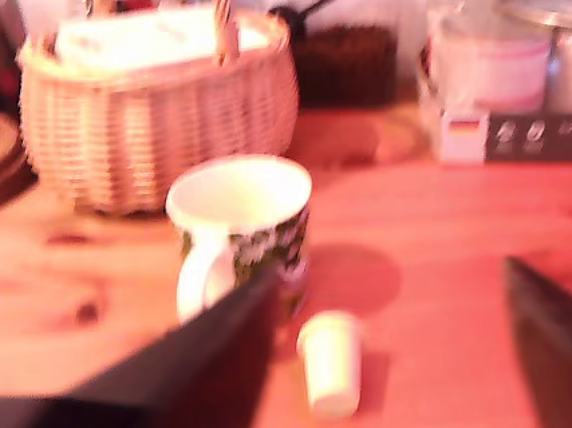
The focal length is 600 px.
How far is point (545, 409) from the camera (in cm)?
10.2
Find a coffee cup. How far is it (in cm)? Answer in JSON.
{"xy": [237, 209], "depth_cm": 39.7}
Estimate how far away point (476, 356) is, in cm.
34.6
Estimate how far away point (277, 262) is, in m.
0.337
